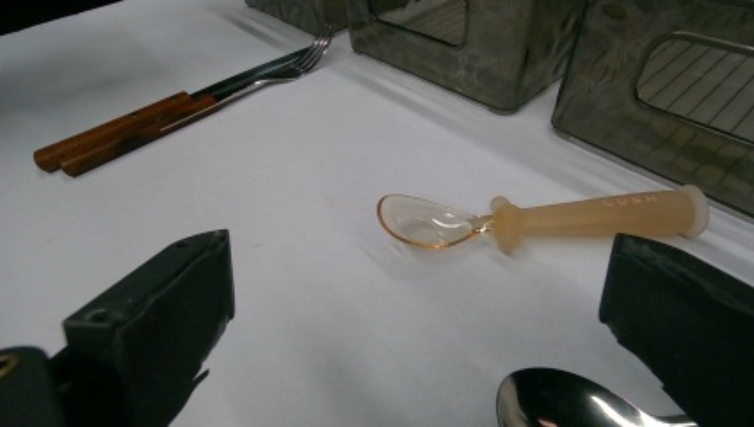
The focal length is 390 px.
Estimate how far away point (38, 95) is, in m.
0.314
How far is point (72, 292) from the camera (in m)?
0.173
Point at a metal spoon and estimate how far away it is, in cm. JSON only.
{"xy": [548, 397], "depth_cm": 10.8}
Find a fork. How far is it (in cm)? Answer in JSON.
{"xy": [100, 145], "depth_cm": 23.6}
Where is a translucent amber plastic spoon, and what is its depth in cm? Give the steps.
Location: (655, 214)
Endpoints: (383, 225), (707, 215)
Apparent span = sqrt((707 - 383)^2 + (225 - 215)^2) = 324 px
Physical span ≈ 12.9 cm
Distance = focal length * physical span / apparent span = 390 * 12.9 / 324 = 15.5 cm
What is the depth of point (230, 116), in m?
0.257
